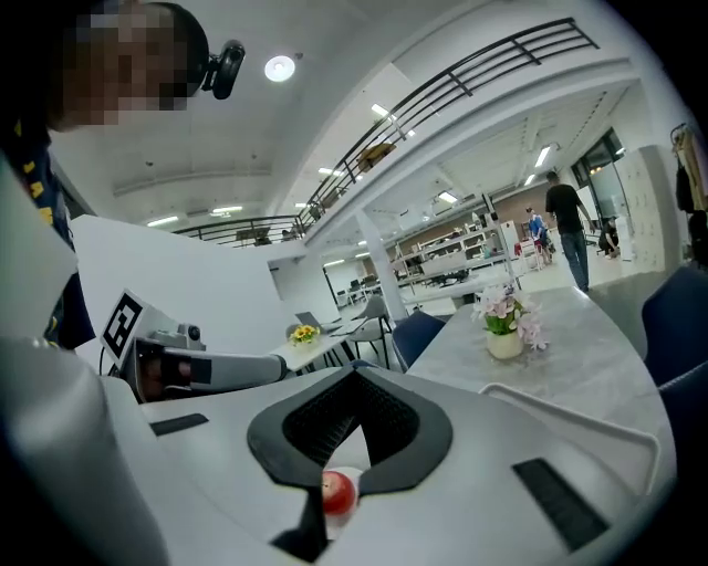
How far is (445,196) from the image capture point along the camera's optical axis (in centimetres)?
336.6

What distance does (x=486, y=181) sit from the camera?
3.52 m

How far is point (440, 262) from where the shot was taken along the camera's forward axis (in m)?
2.48

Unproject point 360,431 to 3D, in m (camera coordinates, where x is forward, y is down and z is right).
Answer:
(0.350, 0.368, 0.012)

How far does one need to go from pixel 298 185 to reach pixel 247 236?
2.95 meters

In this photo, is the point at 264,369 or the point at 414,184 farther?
the point at 414,184

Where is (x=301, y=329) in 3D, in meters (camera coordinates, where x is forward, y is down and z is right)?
(1.143, 0.301, -0.384)

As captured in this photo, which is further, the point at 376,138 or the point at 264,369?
the point at 376,138

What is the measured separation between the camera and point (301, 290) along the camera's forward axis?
5657 mm

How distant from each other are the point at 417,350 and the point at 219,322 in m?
2.42

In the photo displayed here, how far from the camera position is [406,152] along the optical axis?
204.7 cm

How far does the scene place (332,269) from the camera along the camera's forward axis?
705.2 centimetres

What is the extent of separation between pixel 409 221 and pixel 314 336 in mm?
2311

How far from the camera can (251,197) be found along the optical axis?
5.44m

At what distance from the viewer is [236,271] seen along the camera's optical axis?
2292 mm

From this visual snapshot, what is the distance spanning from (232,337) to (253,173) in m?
5.36

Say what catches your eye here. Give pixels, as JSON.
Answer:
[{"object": "apple", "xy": [337, 491]}]

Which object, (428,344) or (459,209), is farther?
(459,209)
